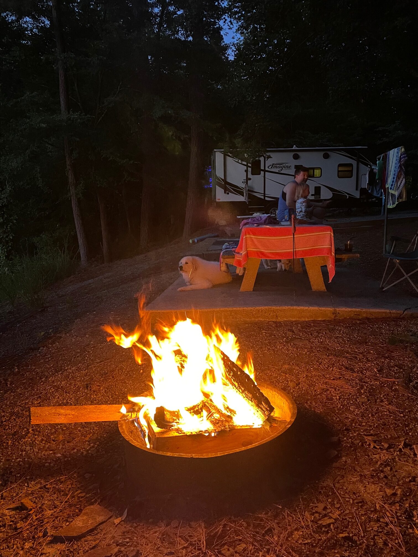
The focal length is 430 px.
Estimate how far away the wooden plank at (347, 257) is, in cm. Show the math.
Opposite edges: (335, 258), (360, 255)
Actual span: about 33.1 cm
Span in pixels = sqrt((360 - 335)^2 + (258 - 255)^2) = 25 px
Depth = focal length * actual span / span in pixels = 430 * 33.1 / 25 = 569.3 cm
